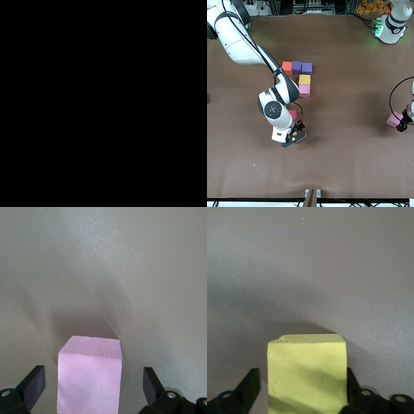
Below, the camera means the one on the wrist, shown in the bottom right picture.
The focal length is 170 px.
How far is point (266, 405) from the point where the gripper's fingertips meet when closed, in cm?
6.3

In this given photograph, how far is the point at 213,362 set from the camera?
19.0cm

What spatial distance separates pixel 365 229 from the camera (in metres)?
0.179

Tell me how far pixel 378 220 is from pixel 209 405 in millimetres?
220

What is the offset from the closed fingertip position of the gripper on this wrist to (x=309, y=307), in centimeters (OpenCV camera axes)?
(0.8, -6.3, 1.8)

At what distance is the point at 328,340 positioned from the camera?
12.9 cm

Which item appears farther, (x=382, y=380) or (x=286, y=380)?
(x=382, y=380)

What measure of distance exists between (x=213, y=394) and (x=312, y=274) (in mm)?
175

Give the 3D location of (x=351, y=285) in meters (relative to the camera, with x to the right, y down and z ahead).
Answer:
(0.044, -0.027, 0.179)

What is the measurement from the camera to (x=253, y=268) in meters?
0.188

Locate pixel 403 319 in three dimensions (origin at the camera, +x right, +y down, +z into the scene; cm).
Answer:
(9.8, 1.0, 17.3)

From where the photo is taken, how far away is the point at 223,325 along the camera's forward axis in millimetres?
190

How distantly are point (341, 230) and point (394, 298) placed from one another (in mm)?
92

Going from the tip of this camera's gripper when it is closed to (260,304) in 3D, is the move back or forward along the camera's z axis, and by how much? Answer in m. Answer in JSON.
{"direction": "forward", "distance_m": 0.023}

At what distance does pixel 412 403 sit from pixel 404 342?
0.090 metres

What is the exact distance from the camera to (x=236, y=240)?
0.624 ft

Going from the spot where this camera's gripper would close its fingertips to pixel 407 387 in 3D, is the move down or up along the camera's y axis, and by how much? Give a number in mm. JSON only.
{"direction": "down", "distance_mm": 21}

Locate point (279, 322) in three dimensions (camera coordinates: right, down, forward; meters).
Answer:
(-0.034, 0.014, 0.184)

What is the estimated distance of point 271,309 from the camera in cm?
18.5

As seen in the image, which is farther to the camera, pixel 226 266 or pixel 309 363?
pixel 226 266

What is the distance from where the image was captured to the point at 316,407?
4.76 inches

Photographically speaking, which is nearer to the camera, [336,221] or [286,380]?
[286,380]

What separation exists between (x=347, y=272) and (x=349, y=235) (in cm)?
4.1

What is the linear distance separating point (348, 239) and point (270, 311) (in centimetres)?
11.6

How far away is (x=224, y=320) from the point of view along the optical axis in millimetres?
190
